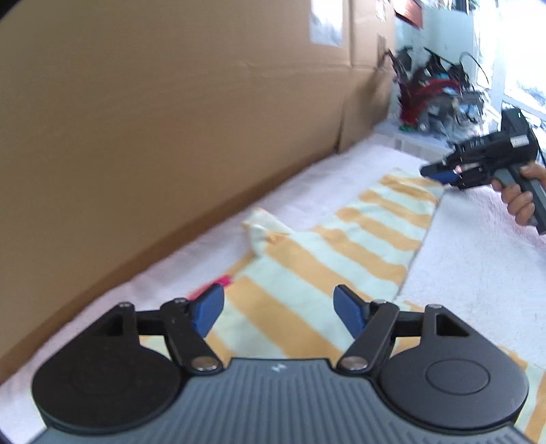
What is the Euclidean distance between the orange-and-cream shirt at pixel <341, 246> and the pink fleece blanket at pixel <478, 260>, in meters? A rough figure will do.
Approximately 0.16 m.
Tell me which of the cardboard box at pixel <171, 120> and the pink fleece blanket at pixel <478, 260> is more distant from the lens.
It would be the pink fleece blanket.
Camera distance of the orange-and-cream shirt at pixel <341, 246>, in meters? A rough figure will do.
Looks like 0.24 m.
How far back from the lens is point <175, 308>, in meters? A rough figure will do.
The camera is 0.09 m from point <175, 308>.
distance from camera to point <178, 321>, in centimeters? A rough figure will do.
About 8 cm from the camera.
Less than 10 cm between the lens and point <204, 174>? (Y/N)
N
